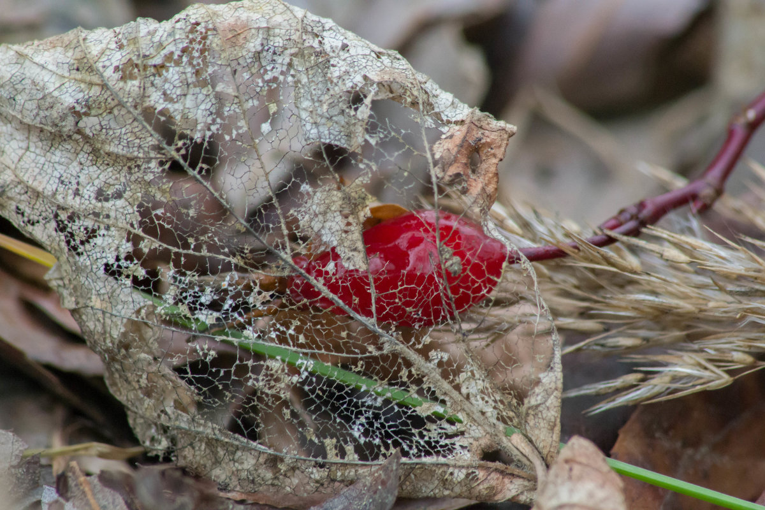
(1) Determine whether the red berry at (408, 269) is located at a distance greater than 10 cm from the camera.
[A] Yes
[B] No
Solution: B
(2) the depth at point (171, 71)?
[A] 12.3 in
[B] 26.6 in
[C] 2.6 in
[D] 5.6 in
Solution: C
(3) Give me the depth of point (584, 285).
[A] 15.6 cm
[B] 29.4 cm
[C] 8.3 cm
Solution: C
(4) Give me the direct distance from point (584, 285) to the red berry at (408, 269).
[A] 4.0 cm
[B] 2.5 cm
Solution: B
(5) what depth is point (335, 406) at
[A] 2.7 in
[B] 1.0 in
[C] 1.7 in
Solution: A
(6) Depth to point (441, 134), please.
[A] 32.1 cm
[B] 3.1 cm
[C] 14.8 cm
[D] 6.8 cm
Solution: D
